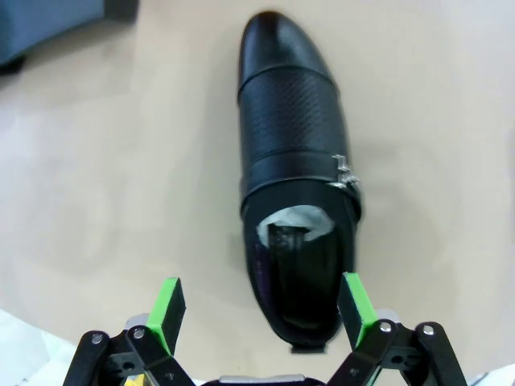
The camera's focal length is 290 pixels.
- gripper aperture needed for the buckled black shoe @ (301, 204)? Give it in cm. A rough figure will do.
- Approximately 7 centimeters.
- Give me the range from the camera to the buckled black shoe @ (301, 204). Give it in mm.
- Approximately 165 millimeters.
